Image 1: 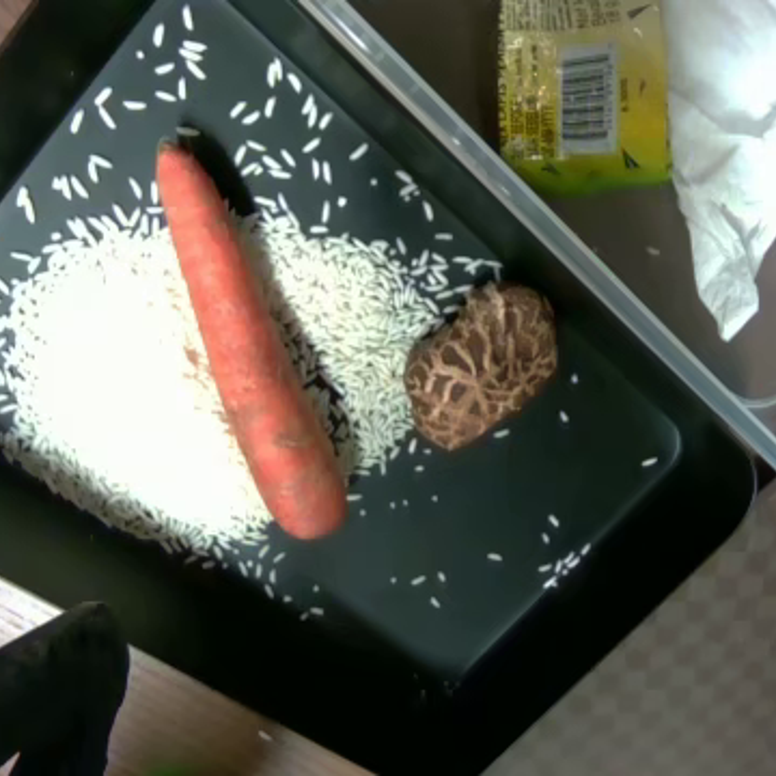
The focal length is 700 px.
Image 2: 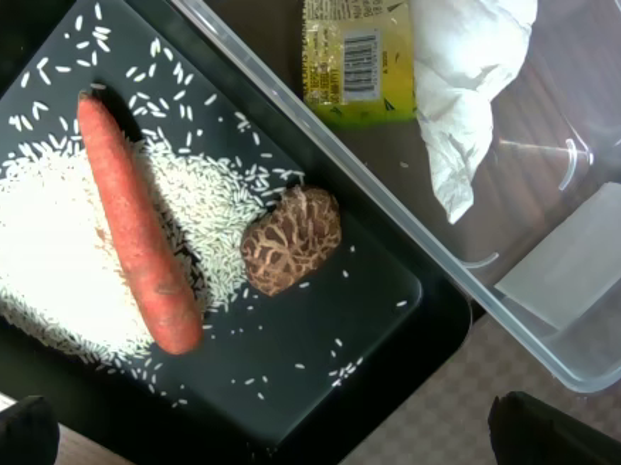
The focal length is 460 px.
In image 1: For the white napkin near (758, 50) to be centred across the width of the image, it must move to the left.
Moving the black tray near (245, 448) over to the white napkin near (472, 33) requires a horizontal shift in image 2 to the right.
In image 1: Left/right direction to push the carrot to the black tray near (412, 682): right.
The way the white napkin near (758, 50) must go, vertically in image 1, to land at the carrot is down.
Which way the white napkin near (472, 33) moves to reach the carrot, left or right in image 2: left.
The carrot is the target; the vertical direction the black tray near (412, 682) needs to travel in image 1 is up.
